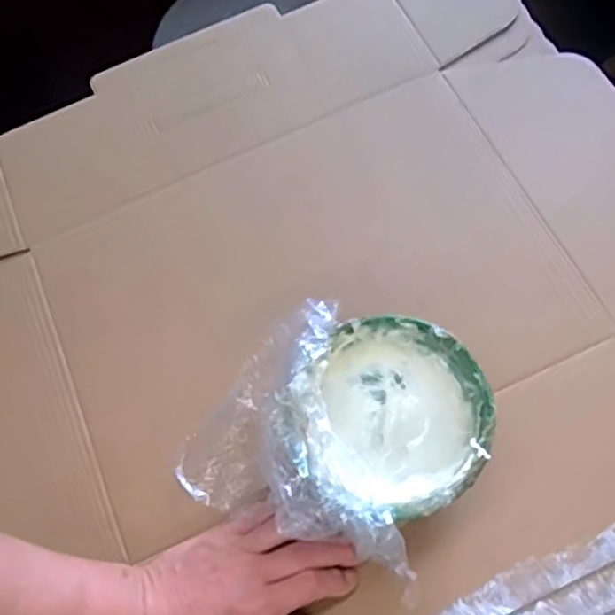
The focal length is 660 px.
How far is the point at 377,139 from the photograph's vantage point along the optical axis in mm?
601

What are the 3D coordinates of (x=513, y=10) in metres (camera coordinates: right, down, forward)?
(0.204, -0.294, 0.650)

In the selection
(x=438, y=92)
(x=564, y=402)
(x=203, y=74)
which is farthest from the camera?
(x=203, y=74)

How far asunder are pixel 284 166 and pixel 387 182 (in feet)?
0.323

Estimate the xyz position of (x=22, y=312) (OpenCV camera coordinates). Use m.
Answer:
(-0.266, 0.005, 0.613)

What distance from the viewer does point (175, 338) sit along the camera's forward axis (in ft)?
2.252

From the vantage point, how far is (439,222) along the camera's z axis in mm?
623

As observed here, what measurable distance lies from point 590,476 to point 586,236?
8.23 inches

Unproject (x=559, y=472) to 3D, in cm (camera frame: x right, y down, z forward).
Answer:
(18.3, 12.0, 47.7)

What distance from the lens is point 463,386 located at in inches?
17.62

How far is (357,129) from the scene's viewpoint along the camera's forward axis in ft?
1.971

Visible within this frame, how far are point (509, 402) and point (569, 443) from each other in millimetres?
51

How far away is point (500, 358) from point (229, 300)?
0.279 m

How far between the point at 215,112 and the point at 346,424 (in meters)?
0.323

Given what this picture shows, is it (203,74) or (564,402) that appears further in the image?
(203,74)

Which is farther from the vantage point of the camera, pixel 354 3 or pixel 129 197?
pixel 354 3

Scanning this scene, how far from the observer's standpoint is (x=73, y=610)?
38.3 centimetres

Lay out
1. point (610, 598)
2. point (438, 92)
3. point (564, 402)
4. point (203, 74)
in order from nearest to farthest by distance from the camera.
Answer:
1. point (610, 598)
2. point (564, 402)
3. point (438, 92)
4. point (203, 74)

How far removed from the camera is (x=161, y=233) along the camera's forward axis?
2.018 ft

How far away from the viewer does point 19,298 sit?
60.4 centimetres

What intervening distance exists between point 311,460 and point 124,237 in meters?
0.299

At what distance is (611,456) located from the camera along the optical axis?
47.5 centimetres

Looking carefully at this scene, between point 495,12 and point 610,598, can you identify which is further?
point 495,12
